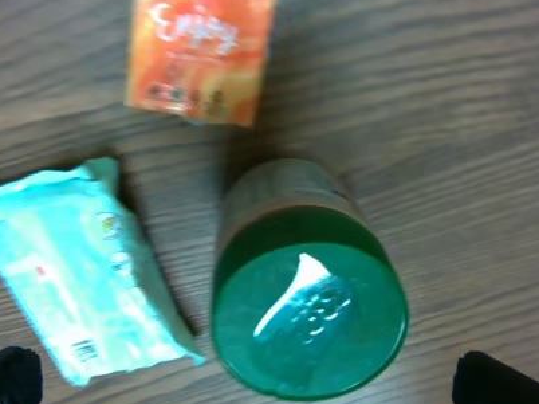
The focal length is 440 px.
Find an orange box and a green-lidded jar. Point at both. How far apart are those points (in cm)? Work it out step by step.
Orange box: pixel (203, 39), depth: about 16.1 cm
Green-lidded jar: pixel (311, 298), depth: about 13.6 cm
Difference across the image: about 9.8 cm
Depth difference = 16.1 - 13.6 = 2.5 cm
Straight-line distance = sqrt(difference across the image^2 + depth difference^2) = sqrt(9.8^2 + 2.5^2) = 10.1 cm
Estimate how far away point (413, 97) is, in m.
0.194
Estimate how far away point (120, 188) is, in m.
0.210
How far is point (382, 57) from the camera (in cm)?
18.7
